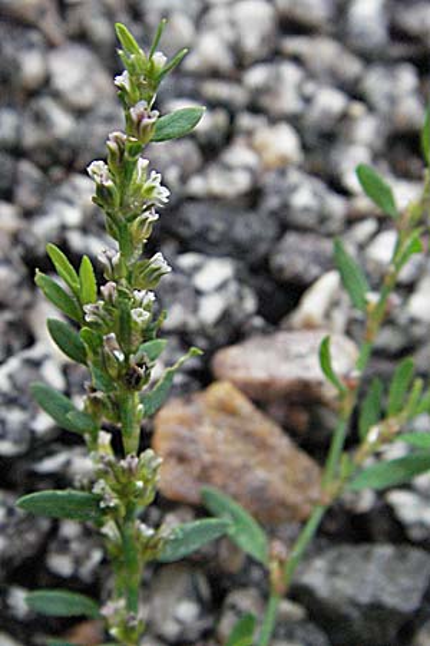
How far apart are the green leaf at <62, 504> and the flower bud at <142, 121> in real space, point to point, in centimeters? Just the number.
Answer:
4.0
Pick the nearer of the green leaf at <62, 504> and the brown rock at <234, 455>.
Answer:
green leaf
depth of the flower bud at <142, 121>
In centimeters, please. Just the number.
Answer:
12.3
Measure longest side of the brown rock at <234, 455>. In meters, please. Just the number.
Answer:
0.024
